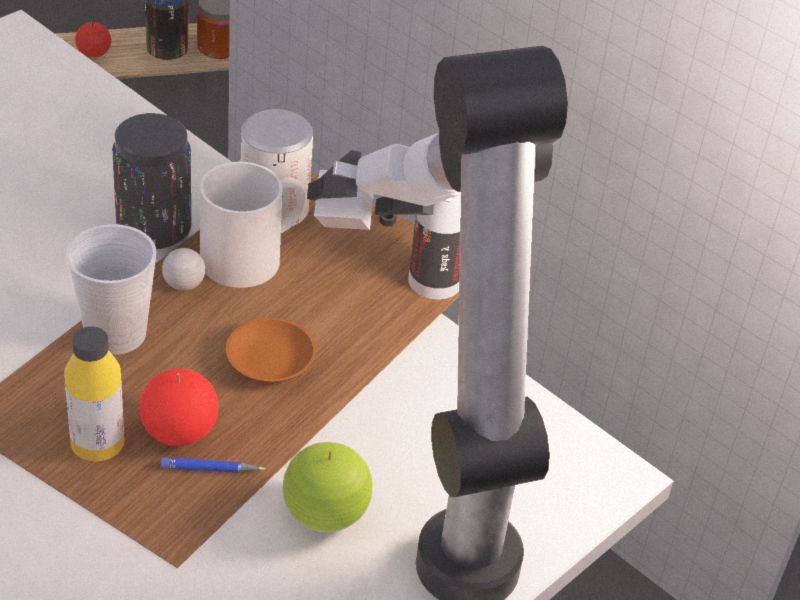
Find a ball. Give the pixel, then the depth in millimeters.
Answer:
(183, 269), 1547 millimeters

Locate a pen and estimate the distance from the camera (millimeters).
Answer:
(207,465), 1398 millimeters

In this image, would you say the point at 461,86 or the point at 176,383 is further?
the point at 176,383

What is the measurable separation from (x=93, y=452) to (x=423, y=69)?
791mm

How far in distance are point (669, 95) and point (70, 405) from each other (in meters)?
0.75

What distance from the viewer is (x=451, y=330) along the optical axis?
1568mm

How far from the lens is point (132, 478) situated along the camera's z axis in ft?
4.56

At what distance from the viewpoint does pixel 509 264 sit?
3.736ft

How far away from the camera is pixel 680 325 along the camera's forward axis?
185.9cm

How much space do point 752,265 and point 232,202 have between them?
0.58 meters

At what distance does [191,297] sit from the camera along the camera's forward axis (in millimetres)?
1570

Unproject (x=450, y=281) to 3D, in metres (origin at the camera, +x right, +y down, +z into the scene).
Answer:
(0.051, -0.019, 1.586)

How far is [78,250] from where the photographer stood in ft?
4.83

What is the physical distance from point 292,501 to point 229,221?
0.33m

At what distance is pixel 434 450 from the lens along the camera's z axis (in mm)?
1259

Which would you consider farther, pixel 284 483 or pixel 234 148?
pixel 234 148

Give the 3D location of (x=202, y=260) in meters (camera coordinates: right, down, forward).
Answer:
(-0.198, -0.040, 1.565)

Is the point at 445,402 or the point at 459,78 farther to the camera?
the point at 445,402

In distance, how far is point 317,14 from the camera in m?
2.09
